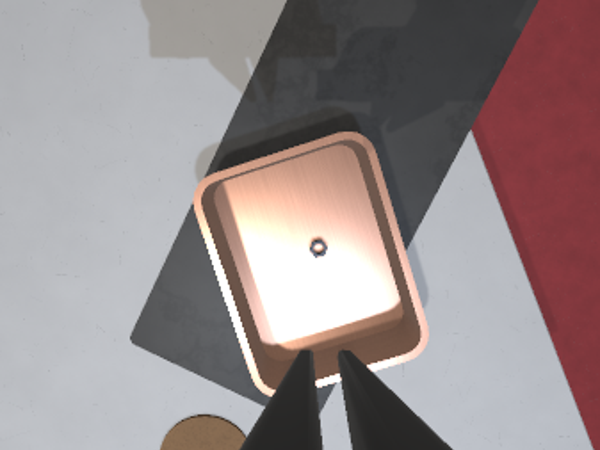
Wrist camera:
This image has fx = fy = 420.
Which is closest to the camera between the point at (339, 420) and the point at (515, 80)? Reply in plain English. In the depth comparison of the point at (339, 420) and the point at (515, 80), the closer one is the point at (339, 420).
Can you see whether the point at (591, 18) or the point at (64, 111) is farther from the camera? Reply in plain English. In terms of distance to the camera, between the point at (591, 18) and the point at (64, 111) the larger belongs to the point at (591, 18).
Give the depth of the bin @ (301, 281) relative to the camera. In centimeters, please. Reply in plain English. From where the picture was taken, the bin @ (301, 281) is about 43.1 cm away.
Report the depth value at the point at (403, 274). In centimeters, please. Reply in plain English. Relative to the camera, the point at (403, 274) sits at a depth of 37.5 cm.
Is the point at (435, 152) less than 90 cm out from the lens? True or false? True.
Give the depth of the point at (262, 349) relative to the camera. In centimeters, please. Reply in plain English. Measured from the camera, the point at (262, 349) is 43.1 cm away.
